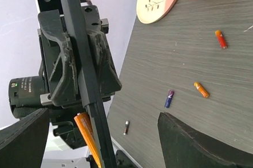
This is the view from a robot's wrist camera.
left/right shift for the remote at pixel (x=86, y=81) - 1.1 cm left.
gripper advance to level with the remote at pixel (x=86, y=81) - 1.5 cm.
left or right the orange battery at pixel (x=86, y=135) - Left.
